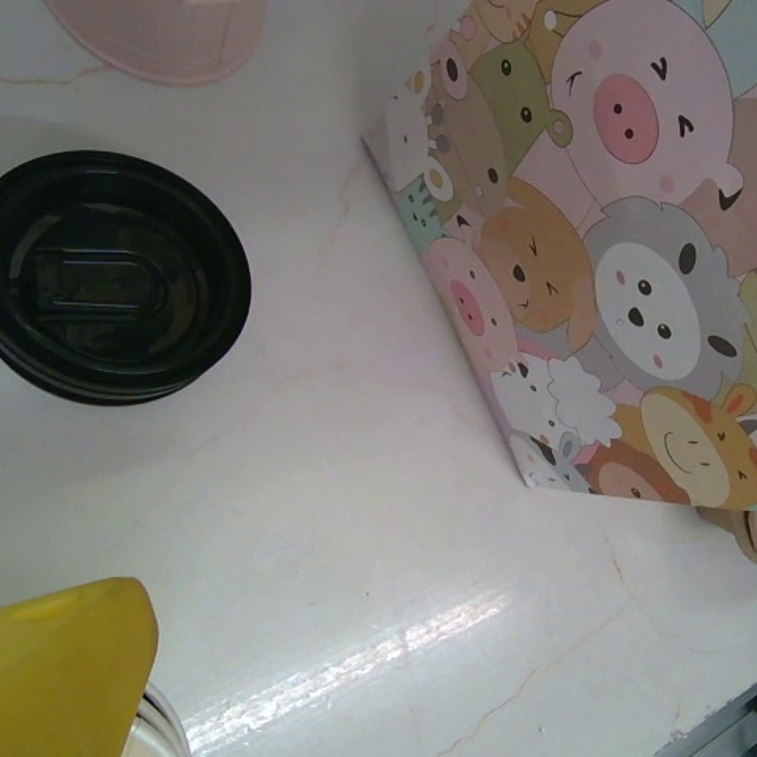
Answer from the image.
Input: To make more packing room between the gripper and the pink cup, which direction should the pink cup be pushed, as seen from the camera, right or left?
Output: left
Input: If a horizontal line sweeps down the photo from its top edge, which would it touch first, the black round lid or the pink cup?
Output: the pink cup
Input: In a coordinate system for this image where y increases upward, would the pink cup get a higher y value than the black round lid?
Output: yes
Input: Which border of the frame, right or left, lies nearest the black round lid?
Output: left
